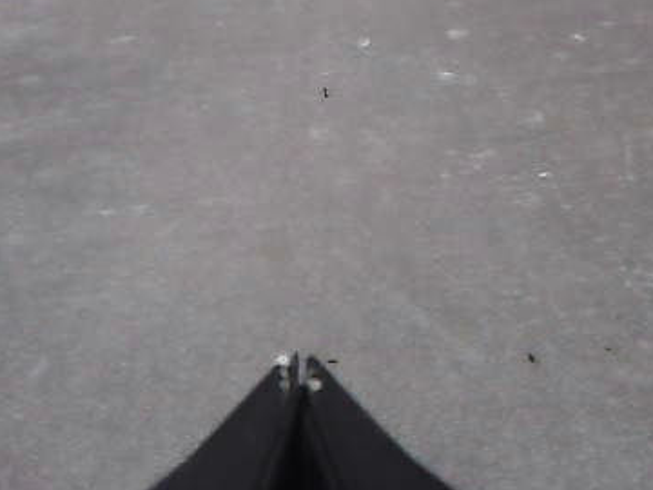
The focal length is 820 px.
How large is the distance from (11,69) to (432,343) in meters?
0.43

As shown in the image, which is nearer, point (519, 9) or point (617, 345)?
point (617, 345)

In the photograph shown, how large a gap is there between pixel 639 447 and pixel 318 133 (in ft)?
0.86

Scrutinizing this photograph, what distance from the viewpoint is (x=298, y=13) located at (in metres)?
0.65

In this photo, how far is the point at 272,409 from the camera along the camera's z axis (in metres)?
0.11

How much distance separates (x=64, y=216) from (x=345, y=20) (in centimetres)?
29.8

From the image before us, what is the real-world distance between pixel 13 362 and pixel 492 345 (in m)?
0.19

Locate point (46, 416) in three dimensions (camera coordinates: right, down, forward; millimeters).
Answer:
(-103, 63, 303)

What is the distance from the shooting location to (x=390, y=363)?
1.021 ft

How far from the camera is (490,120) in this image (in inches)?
18.40

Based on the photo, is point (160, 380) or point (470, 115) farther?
point (470, 115)

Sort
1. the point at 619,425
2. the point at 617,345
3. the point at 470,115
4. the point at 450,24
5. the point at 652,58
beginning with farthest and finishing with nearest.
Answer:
the point at 450,24 → the point at 652,58 → the point at 470,115 → the point at 617,345 → the point at 619,425

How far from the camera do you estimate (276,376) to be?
12.3 cm

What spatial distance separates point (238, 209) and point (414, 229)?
90 mm

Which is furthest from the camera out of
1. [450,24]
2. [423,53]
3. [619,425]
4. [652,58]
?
[450,24]

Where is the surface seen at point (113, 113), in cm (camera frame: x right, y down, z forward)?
(-13.6, -8.4, 51.8)

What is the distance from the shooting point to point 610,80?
1.633 feet

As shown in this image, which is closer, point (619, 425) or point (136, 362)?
point (619, 425)

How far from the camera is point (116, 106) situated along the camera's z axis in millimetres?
529

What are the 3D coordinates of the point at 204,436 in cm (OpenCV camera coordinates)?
(-4.3, 6.7, 28.8)

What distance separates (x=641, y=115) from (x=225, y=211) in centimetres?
23.4

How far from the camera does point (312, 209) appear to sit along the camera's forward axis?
405 mm

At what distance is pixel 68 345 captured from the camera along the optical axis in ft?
1.09
